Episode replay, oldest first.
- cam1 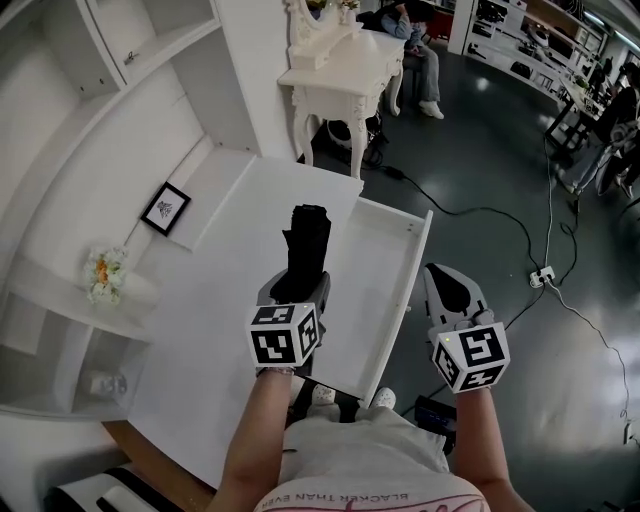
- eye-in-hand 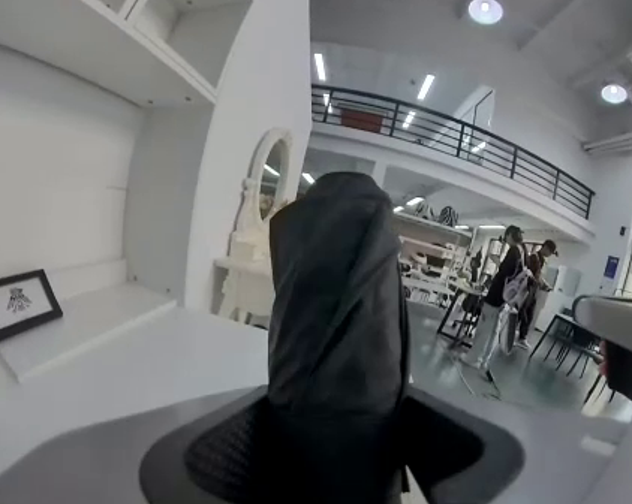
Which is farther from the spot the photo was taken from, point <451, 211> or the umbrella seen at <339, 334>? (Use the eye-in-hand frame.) That's point <451, 211>.
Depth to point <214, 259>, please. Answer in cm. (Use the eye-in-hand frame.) I'd say 110.6 cm.
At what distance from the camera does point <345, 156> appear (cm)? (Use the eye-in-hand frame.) 421.3 cm, roughly.
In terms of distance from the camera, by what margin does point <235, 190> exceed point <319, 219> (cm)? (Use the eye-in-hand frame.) 106.0 cm farther.
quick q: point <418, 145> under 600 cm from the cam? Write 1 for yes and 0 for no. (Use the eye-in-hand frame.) 1
